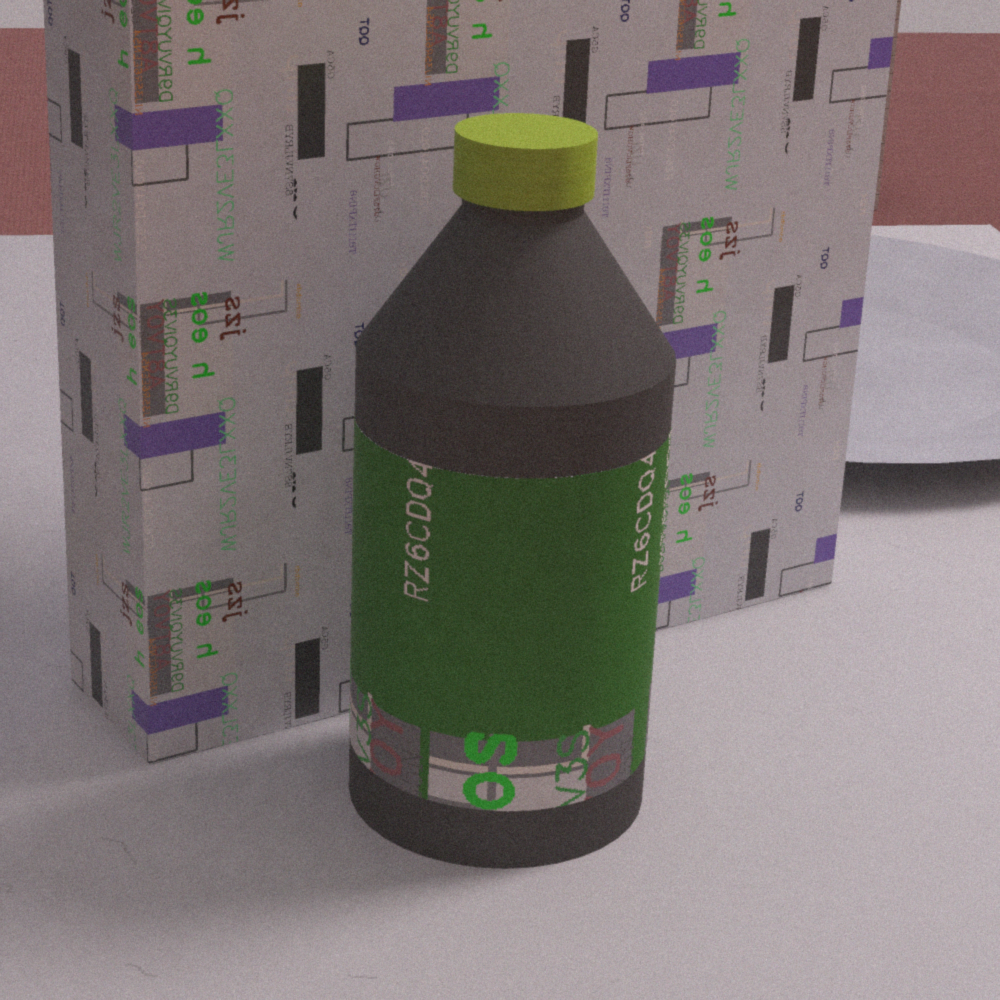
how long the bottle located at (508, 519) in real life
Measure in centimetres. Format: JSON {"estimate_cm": 16.6}
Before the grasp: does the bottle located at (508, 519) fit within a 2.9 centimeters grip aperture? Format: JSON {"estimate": false}
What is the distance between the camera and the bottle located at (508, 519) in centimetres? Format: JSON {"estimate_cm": 45.5}
